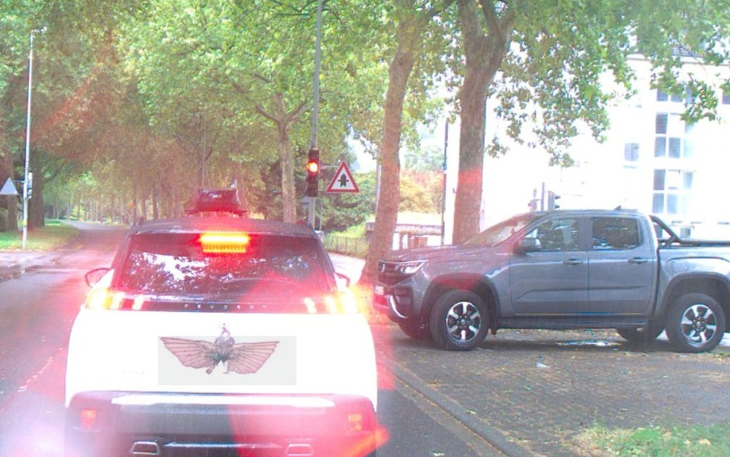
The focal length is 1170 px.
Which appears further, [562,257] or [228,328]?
[562,257]

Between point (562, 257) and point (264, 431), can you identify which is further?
point (562, 257)

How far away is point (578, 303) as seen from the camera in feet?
51.6

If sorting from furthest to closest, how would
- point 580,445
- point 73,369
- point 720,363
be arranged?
point 720,363 > point 580,445 > point 73,369

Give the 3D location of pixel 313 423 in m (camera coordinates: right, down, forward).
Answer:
(-0.27, 0.98, 6.15)

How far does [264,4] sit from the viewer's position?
34543 mm

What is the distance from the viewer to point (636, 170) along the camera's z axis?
5690 centimetres

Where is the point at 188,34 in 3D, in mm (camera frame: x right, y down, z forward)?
(-6899, -7257, 45409)

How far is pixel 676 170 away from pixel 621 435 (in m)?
50.4

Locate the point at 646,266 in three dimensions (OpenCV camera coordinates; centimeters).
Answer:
(371, 48, 1595)

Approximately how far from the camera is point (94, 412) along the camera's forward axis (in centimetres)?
607

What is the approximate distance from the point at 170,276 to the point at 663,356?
34.3 feet

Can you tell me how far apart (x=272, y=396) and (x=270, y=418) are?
0.36ft

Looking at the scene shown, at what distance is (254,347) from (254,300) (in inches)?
9.7

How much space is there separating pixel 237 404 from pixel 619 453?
10.3 feet

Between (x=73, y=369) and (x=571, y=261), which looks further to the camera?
(x=571, y=261)

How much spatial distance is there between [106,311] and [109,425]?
571 mm

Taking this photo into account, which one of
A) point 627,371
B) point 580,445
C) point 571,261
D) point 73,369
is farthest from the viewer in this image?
point 571,261

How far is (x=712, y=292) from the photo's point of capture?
16.4m

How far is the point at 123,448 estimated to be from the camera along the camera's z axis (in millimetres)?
6121

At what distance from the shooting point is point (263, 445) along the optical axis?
20.1 feet

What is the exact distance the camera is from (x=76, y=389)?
6065 mm

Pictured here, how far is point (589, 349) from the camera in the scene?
52.3 feet
